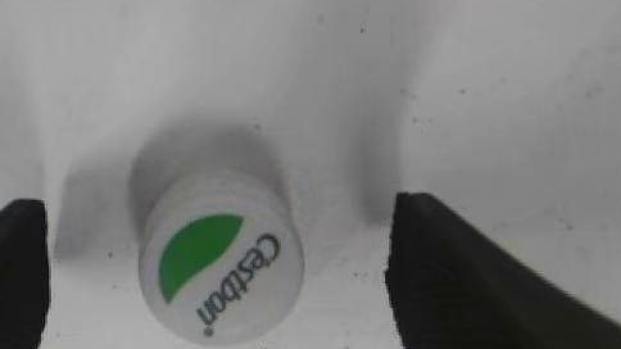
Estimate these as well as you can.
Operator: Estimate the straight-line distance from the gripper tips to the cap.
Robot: 0.009 metres.
